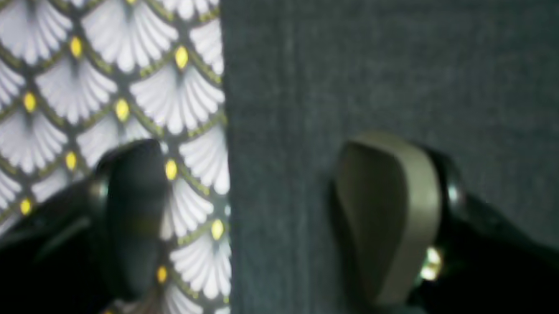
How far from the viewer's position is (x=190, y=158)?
143 mm

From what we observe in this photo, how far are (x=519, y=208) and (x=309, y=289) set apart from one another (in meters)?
0.08

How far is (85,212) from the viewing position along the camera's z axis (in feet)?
0.25

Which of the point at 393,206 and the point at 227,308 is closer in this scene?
the point at 393,206

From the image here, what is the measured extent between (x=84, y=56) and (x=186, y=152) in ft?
0.17

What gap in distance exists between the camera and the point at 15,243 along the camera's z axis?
0.06 m

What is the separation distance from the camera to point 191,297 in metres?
0.14

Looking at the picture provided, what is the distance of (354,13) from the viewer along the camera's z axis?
0.14 m

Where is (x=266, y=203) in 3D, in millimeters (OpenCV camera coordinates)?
(-5, 17, 141)

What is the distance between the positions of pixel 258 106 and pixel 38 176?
0.294 feet

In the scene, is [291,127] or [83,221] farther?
[291,127]

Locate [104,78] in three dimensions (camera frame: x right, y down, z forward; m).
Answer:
(-0.064, -0.029, 0.143)

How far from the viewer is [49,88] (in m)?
0.14

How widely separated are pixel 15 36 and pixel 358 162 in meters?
0.14

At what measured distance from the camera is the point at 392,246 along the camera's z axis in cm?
8.1

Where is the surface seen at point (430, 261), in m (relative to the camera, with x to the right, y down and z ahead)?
(0.031, 0.022, 0.080)

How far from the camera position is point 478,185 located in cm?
13.6

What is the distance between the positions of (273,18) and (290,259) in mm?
85

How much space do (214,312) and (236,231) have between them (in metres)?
0.03

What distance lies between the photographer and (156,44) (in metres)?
0.14

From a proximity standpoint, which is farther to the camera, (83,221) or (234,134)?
(234,134)
